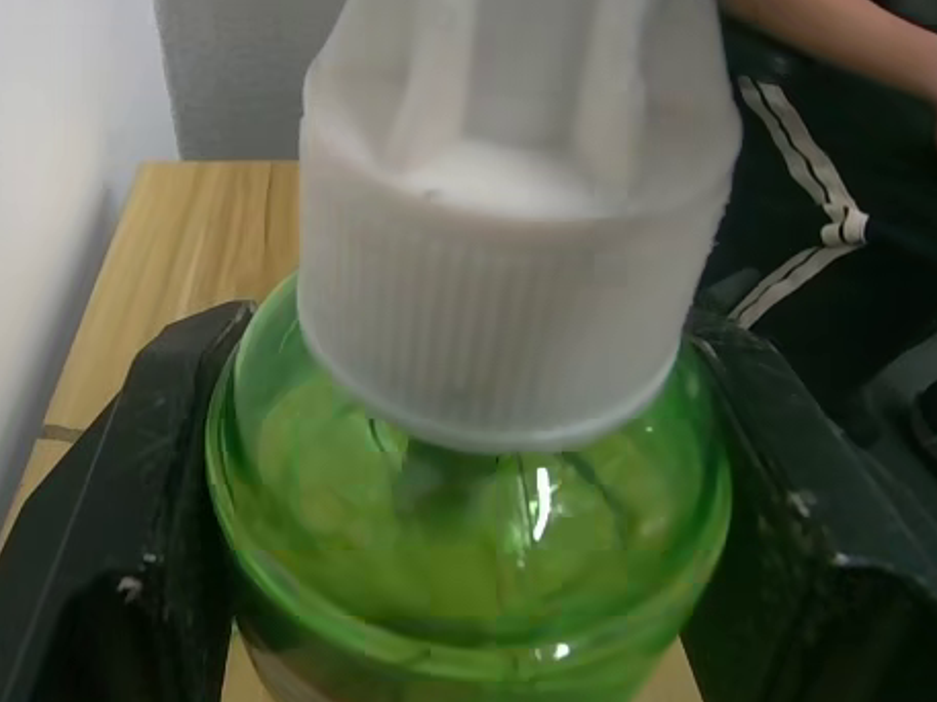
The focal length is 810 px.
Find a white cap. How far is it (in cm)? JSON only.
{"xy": [521, 126], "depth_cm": 5.4}
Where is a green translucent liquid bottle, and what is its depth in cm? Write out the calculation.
Location: (443, 598)
Edge pixels: (214, 497), (705, 583)
Size in pixels = √((705 - 214)² + (583 - 497)²) = 498 px
Actual size ≈ 3.9 cm
Depth = focal length × actual size / size in pixels = 810 × 3.9 / 498 = 6.3 cm
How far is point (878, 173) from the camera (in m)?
0.820
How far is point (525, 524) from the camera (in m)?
0.060
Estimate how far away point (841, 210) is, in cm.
82.5
